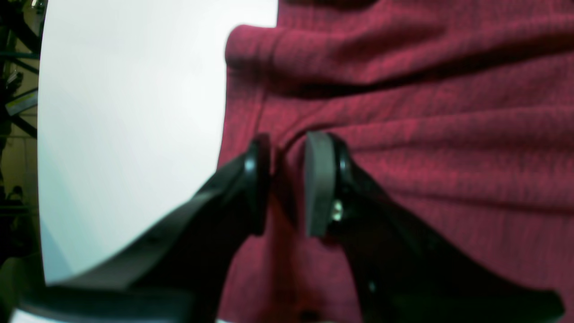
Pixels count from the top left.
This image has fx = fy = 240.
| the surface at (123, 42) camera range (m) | 0.173 |
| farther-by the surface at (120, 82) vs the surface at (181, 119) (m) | 0.025 |
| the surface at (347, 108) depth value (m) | 0.111 |
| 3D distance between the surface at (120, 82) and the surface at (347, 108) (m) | 0.165 |
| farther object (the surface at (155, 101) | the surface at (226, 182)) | surface at (155, 101) |
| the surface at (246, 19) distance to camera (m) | 0.131 |
